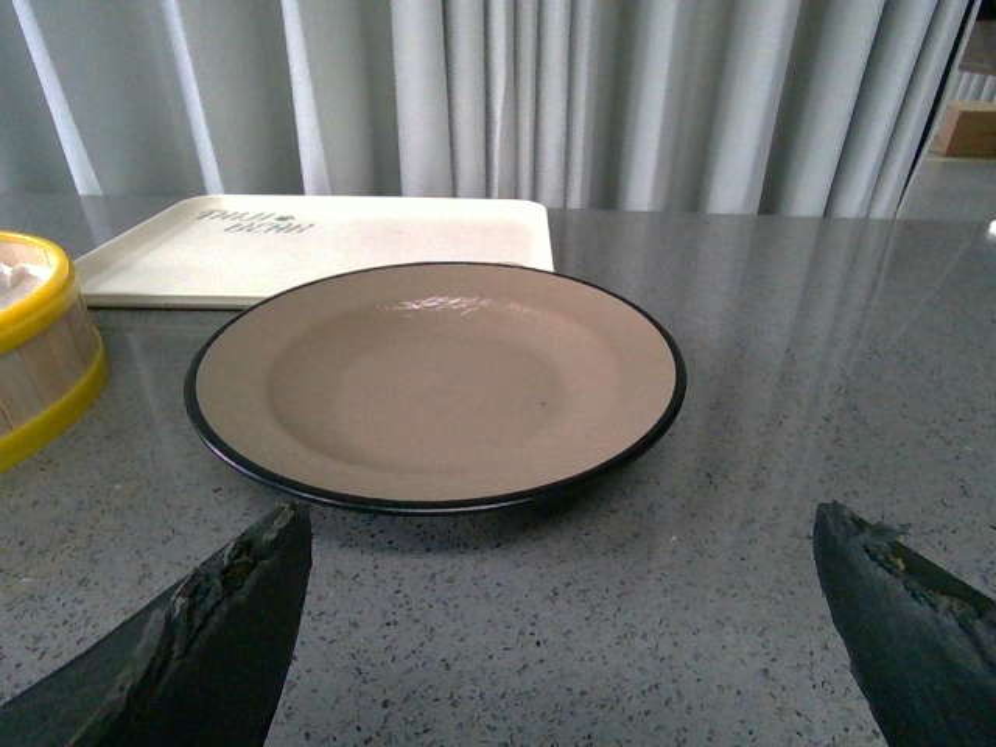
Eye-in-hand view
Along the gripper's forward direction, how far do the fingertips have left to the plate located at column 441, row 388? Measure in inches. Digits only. 7.9
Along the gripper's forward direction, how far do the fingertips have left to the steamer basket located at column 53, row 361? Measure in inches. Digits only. 7.6
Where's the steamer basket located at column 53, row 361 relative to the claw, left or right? left
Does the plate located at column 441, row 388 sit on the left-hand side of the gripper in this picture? yep
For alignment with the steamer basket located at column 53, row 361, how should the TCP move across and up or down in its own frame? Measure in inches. left by 9.1, down by 3.0
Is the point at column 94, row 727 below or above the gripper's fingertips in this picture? below
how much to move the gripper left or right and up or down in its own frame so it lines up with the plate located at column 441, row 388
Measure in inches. left by 1.5, down by 3.7
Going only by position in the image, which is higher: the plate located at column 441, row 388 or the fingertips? the plate located at column 441, row 388
